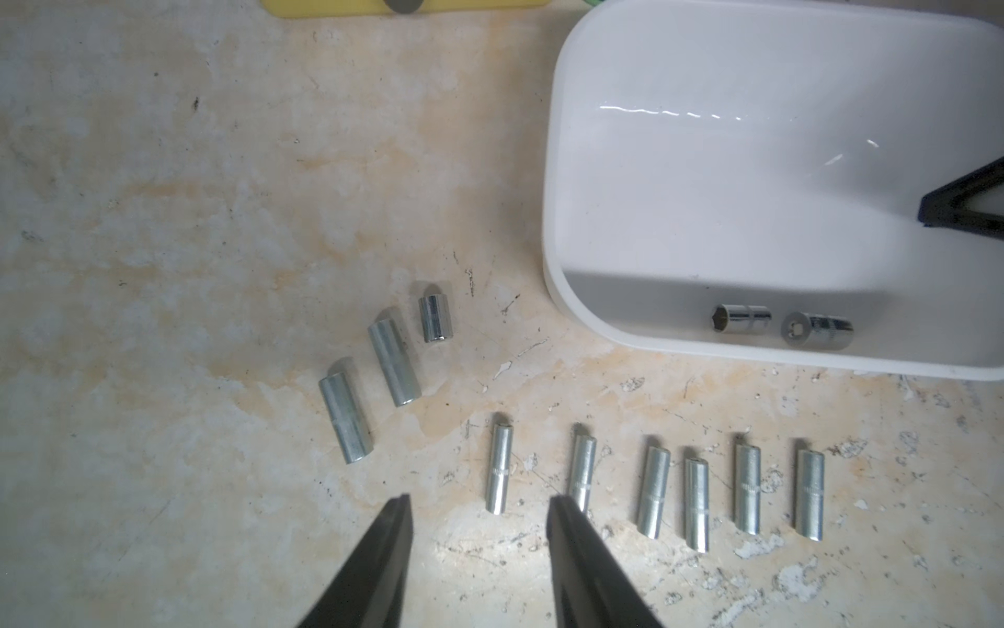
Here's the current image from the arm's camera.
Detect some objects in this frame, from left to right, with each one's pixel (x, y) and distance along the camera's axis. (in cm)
silver metal socket: [354, 437], 19.9 cm
silver metal socket: [401, 379], 20.3 cm
silver metal socket: [436, 319], 20.7 cm
silver metal socket: [499, 474], 20.2 cm
silver metal socket: [579, 488], 20.3 cm
silver metal socket: [654, 483], 20.5 cm
silver metal socket: [696, 483], 20.6 cm
silver metal socket: [725, 318], 21.4 cm
white plastic bin: [740, 179], 22.9 cm
silver metal socket: [747, 478], 20.6 cm
silver metal socket: [799, 329], 22.0 cm
silver metal socket: [809, 514], 20.5 cm

